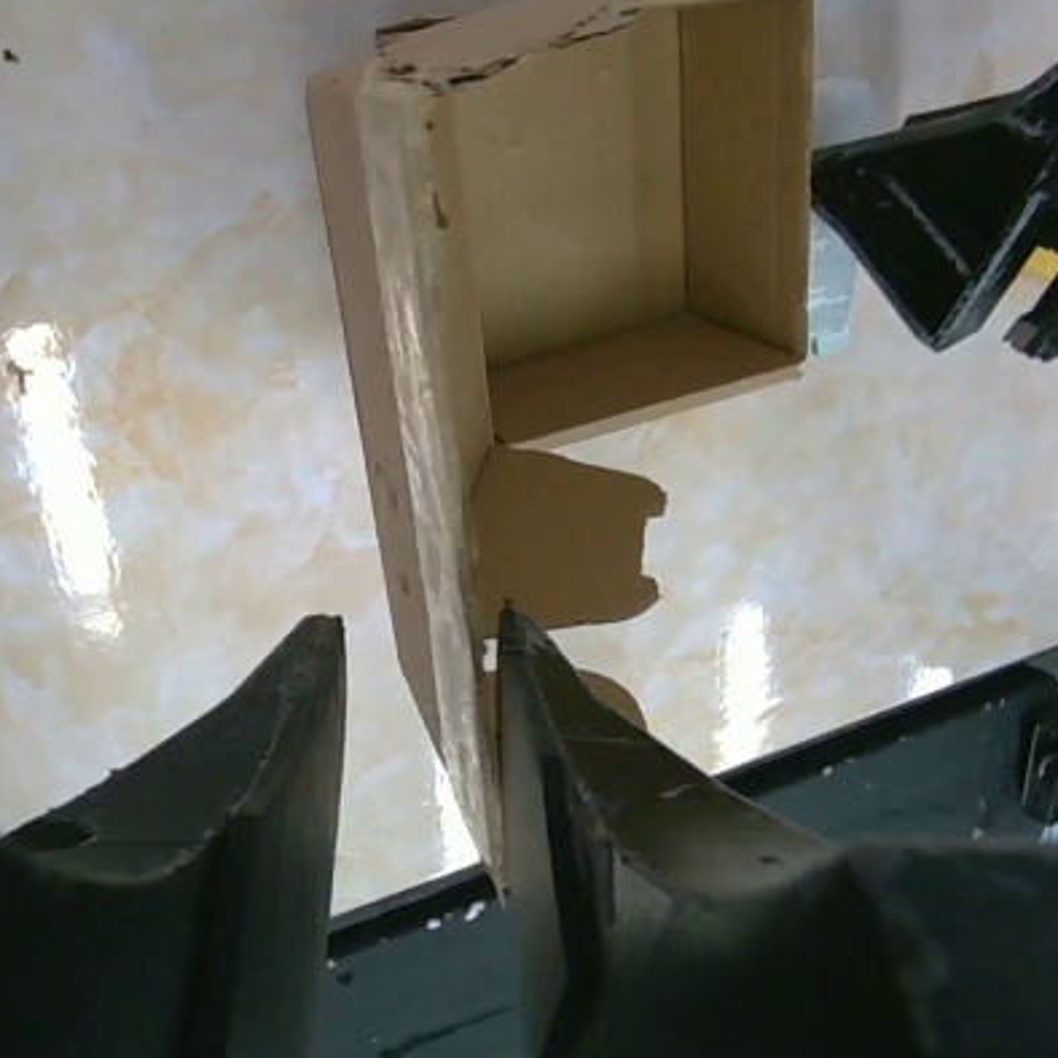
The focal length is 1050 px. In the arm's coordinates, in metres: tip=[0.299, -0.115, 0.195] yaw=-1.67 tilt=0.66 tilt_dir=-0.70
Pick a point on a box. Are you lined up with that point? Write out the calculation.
Box: pixel (567, 170)
Spot straight below the gripper: (176, 382)
Offset right in the image: about 0.123 m
Offset up in the image: about 0.057 m
Image right, in the arm's axes = (cos(yaw), sin(yaw)) = (cos(-1.67), sin(-1.67)) = (-0.099, -0.995)
Image up, in the arm's axes = (-sin(yaw), cos(yaw)) = (0.995, -0.099)
Move = offset right * image right + offset up * image up = 0.123 * (-0.099, -0.995) + 0.057 * (0.995, -0.099) = (0.045, -0.128) m
New position = tip + move = (0.299, -0.115) + (0.045, -0.128) = (0.344, -0.243) m
Distance to move = sqrt(0.045^2 + (-0.128)^2) = 0.136 m
Lined up (within 0.02 m)? 0.136 >= 0.02, so no
